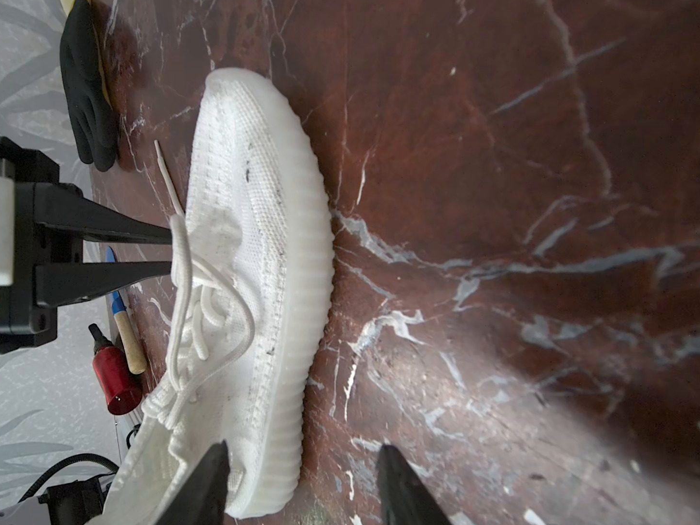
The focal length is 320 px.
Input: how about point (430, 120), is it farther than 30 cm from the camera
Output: no
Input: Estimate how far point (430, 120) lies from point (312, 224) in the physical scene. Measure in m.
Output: 0.058 m
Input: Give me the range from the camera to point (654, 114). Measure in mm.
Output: 88 mm
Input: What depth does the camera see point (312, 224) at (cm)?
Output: 14.2 cm
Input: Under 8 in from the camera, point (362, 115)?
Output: yes
